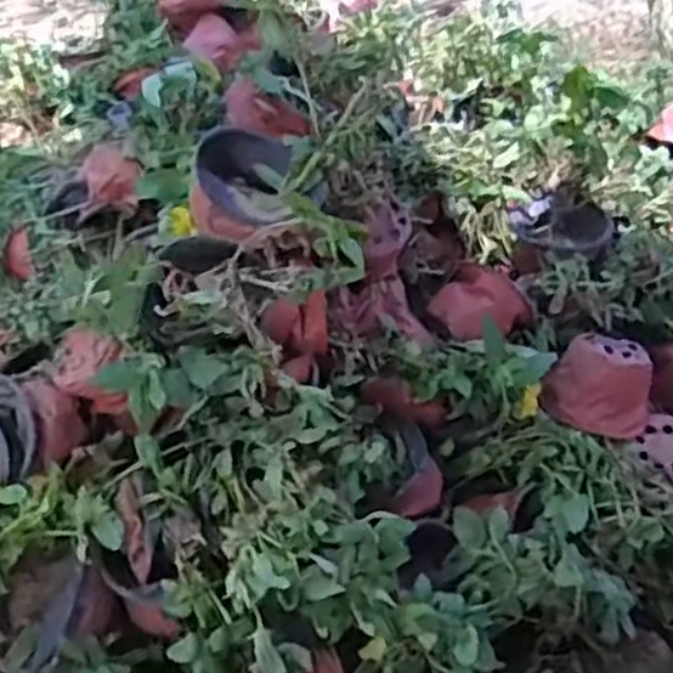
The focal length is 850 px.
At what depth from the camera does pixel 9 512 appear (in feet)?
1.90

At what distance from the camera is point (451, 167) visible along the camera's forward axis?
2.800 feet

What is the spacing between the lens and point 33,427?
63.1 centimetres

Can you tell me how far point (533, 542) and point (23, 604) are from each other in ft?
1.34

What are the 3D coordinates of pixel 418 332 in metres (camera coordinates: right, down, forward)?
(0.074, -0.004, 0.770)

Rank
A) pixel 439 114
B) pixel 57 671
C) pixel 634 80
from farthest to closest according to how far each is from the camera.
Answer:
1. pixel 634 80
2. pixel 439 114
3. pixel 57 671

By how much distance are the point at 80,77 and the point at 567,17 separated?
1.69 meters

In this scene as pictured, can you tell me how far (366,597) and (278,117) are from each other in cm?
39.9

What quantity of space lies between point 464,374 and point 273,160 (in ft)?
0.80

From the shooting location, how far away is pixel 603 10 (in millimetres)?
2266

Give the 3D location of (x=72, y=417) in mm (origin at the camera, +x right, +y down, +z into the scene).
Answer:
(-199, 61, 644)

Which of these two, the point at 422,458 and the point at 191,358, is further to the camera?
the point at 422,458

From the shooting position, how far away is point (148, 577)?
24.93 inches

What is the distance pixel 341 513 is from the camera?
0.63 meters

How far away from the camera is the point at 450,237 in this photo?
2.861ft

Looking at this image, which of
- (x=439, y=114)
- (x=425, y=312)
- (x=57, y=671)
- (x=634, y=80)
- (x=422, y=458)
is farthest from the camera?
(x=634, y=80)

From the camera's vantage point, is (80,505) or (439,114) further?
(439,114)

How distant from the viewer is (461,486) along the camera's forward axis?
0.78 m

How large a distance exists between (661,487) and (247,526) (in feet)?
1.24

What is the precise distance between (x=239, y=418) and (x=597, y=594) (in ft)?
1.04

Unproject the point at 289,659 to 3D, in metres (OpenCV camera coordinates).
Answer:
(-0.032, 0.222, 0.601)

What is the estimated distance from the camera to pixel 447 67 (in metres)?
0.96

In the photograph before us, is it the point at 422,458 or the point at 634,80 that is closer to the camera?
the point at 422,458
